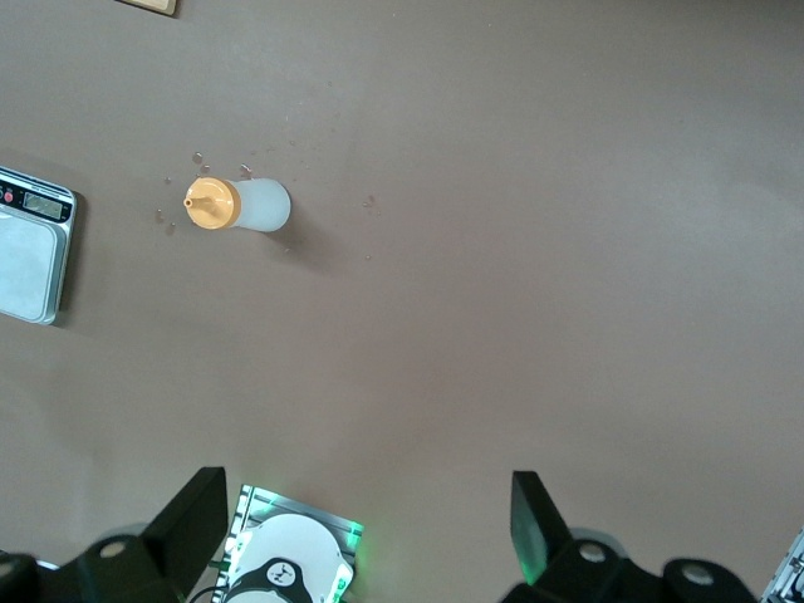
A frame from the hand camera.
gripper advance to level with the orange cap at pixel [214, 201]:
0.356 m
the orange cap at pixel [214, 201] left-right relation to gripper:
left
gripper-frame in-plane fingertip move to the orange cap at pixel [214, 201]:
0.183 m to the left; 0.125 m up
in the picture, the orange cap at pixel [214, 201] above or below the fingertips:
above
